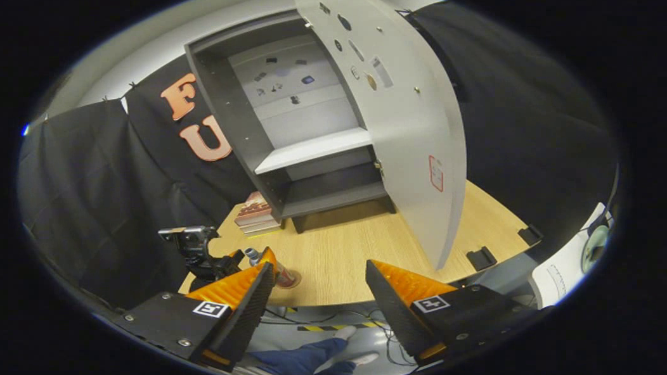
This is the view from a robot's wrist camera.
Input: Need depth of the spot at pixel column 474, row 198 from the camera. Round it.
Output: 57 cm
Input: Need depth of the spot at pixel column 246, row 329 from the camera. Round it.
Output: 6 cm
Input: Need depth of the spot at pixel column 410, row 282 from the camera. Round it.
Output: 10 cm
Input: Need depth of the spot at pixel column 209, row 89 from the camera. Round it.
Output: 41 cm
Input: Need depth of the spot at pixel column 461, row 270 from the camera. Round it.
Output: 36 cm
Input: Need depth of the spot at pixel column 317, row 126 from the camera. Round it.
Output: 85 cm
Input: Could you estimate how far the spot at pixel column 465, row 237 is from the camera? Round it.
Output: 45 cm
